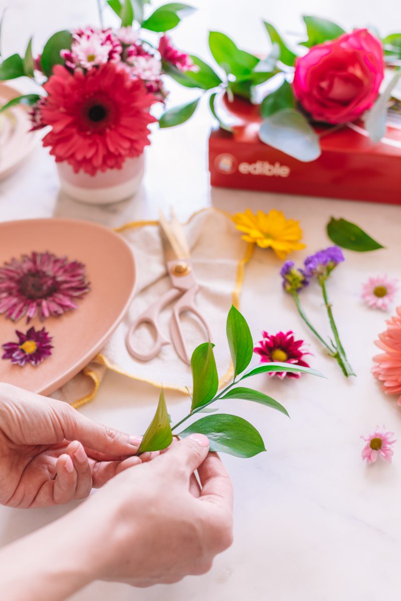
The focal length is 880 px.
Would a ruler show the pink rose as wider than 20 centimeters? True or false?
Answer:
false
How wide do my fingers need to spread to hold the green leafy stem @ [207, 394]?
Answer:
7.6 centimeters
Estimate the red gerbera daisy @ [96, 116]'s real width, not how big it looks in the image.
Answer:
9.4 centimeters
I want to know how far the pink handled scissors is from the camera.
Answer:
71.9 centimeters
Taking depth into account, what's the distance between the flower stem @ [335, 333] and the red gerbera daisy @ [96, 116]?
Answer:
26.5 centimeters
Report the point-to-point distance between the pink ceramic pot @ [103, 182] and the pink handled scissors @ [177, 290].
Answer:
13.8 centimeters
